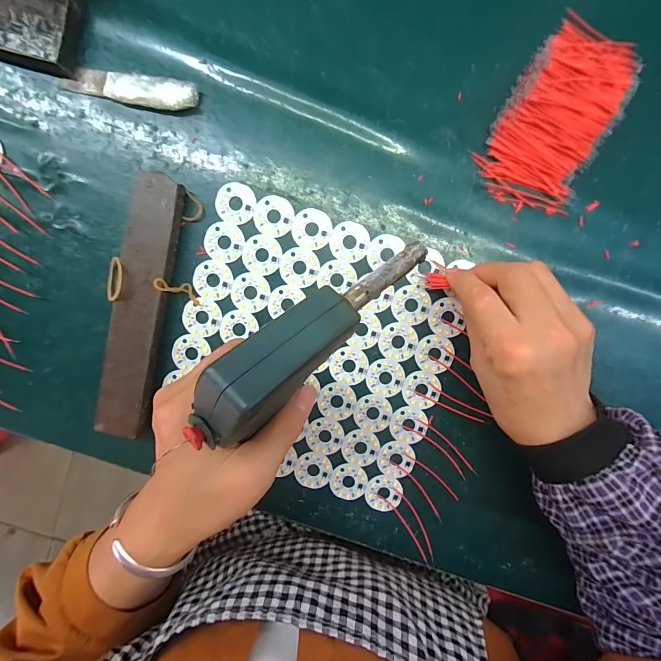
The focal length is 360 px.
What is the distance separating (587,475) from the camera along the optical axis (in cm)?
22.8

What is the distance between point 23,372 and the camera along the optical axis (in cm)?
29.6

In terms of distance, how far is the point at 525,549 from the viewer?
306mm

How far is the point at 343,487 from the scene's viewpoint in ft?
0.992

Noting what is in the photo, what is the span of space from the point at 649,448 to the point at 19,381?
1.499ft

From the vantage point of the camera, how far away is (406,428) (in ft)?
0.974

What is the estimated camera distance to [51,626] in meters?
0.245

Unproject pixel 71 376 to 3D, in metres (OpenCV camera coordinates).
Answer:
(-0.210, 0.037, 0.293)

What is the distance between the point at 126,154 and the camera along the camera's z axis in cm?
28.1

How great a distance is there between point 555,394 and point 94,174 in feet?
1.191

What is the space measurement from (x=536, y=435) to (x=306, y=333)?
0.549 feet

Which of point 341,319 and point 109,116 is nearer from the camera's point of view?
point 341,319

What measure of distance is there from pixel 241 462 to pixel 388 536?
0.183 m

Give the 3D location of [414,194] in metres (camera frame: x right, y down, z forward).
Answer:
(0.065, -0.105, 0.279)

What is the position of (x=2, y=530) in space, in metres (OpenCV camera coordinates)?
(-0.904, 0.552, 1.000)

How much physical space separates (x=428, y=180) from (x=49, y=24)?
0.988 ft

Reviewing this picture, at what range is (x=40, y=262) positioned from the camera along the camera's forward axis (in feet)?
0.944

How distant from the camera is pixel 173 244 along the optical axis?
279 millimetres

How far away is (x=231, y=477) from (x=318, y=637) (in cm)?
11.4

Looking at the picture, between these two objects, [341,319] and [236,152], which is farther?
[236,152]

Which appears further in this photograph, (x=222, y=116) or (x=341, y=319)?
(x=222, y=116)
